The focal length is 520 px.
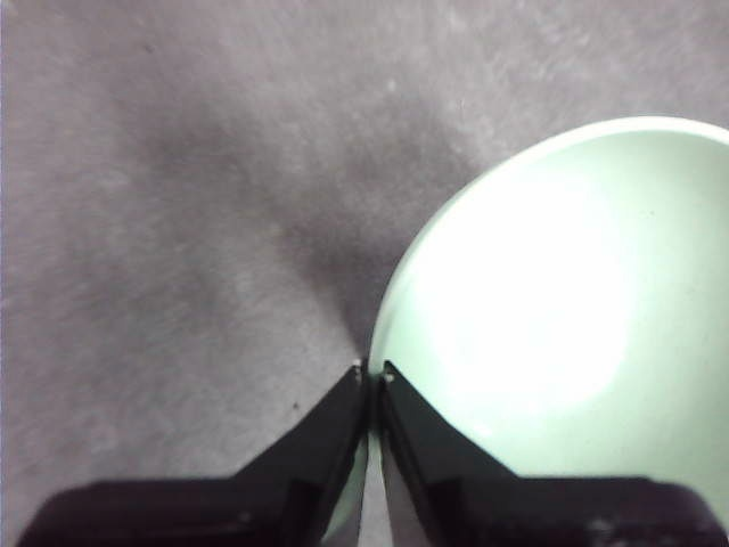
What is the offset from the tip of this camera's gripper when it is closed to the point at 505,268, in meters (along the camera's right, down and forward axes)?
(0.040, -0.031, 0.035)

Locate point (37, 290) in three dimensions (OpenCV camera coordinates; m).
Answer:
(-0.185, 0.009, 0.287)

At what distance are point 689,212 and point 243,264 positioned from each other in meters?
0.234

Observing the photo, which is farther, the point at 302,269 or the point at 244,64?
the point at 244,64

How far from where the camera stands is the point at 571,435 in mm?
173

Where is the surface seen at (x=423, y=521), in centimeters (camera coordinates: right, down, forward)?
(0.7, 3.6, 7.6)

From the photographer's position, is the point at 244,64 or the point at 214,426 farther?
the point at 244,64

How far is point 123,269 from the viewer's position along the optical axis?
29.7cm

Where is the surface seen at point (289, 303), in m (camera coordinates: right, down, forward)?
(-0.050, 0.018, 0.311)

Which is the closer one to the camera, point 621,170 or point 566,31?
point 621,170

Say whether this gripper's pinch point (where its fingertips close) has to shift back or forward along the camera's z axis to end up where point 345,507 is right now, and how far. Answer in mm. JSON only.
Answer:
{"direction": "back", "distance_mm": 28}

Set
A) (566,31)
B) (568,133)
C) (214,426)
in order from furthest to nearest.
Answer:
1. (566,31)
2. (214,426)
3. (568,133)

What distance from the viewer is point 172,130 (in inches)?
12.66

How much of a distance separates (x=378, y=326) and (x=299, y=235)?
0.206m

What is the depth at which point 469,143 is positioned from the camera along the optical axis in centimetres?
36.1

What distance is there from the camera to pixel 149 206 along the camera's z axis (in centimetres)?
30.8

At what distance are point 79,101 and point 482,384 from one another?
11.60 inches

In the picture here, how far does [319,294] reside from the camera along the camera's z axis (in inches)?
12.42

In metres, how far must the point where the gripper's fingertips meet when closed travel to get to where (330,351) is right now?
0.188

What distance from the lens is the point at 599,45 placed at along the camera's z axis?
1.326 ft

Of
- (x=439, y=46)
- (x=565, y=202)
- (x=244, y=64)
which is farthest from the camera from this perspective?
(x=439, y=46)

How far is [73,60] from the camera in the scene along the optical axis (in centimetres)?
32.1

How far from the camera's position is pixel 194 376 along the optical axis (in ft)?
0.954

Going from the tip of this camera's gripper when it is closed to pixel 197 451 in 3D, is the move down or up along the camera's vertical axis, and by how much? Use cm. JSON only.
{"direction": "down", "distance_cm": 6.7}

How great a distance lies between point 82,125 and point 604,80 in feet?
1.196

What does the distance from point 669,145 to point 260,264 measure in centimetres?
23.2

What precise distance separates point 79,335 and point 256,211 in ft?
0.394
